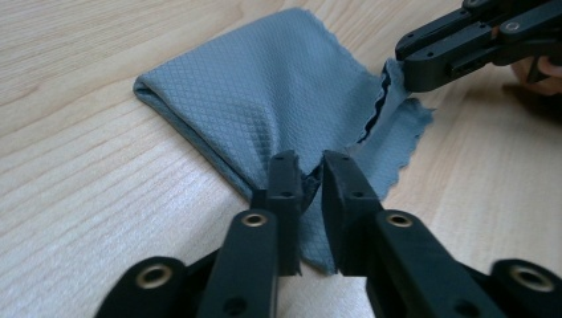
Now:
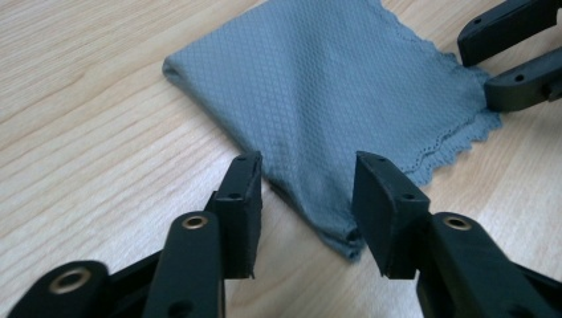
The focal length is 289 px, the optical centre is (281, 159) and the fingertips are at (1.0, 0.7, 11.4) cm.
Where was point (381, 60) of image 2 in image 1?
[336, 88]
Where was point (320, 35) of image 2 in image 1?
[286, 59]
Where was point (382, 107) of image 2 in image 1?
[338, 130]
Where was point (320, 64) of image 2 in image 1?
[287, 85]
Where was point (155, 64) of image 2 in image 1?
[123, 81]
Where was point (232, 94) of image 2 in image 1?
[215, 109]
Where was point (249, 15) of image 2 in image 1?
[222, 38]
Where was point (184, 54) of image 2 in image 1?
[159, 72]
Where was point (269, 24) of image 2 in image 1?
[243, 44]
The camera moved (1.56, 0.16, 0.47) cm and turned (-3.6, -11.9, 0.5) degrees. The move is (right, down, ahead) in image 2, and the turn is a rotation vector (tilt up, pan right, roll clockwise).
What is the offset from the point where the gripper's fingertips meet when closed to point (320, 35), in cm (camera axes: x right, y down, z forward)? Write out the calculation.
In image 1: (286, 59)
Lens distortion: small
Corrected for the turn = (286, 59) rotated by (3.6, 11.9, -0.5) degrees = (347, 35)
Shift in x = 347 - 320 = 27 px
Pixels from centre = 347 - 281 = 66 px
Depth = (focal length × move right - pixels from centre × move ahead) / shift = (289 × 1.56 - 66 × 0.47) / 27 = (450.84 - 31.02) / 27 = 419.82 / 27 = 15.5 cm
Right of the camera = (x - centre x) × depth / focal length = (320 - 281) × 15.5 / 289 = 2.1 cm
Down from the camera = (y - centre y) × depth / focal length = (35 - 159) × 15.5 / 289 = -6.7 cm
Offset = (right, down, depth) - fingertips = (2.1, -6.7, 15.5) - (1.0, 0.7, 11.4) = (1.1, -7.4, 4.1) cm
If I closed now, would that point be between the fingertips? no
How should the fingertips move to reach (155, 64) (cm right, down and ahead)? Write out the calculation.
In image 1: (123, 81)
Lens distortion: small
Corrected for the turn = (123, 81) rotated by (3.6, 11.9, -0.5) degrees = (191, 70)
Shift in x = 191 - 155 = 36 px
Pixels from centre = 191 - 281 = -90 px
Depth = (focal length × move right - pixels from centre × move ahead) / shift = (289 × 1.56 - (-90) × 0.47) / 36 = (450.84 - (-42.3)) / 36 = 493.14 / 36 = 13.7 cm
Right of the camera = (x - centre x) × depth / focal length = (155 - 281) × 13.7 / 289 = -6.0 cm
Down from the camera = (y - centre y) × depth / focal length = (64 - 159) × 13.7 / 289 = -4.5 cm
Offset = (right, down, depth) - fingertips = (-6.0, -4.5, 13.7) - (1.0, 0.7, 11.4) = (-7.0, -5.2, 2.3) cm
If I closed now, would that point be between the fingertips? no
